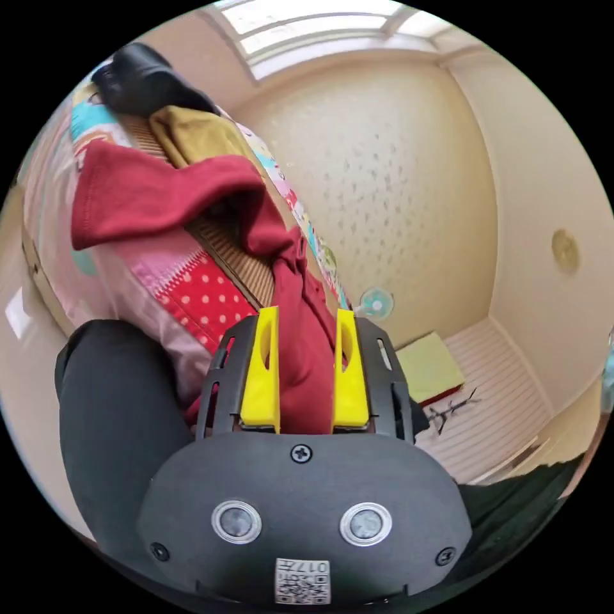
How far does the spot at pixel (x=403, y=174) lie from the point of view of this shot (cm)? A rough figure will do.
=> About 172 centimeters
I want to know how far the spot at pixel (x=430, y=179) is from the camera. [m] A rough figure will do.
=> About 1.70 meters
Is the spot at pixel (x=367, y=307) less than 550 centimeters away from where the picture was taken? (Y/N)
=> Y
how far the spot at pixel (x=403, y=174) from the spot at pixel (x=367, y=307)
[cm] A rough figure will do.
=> About 190 centimeters
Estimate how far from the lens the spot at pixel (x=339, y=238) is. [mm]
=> About 2264 millimeters
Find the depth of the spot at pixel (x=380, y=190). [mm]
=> About 1878 millimeters
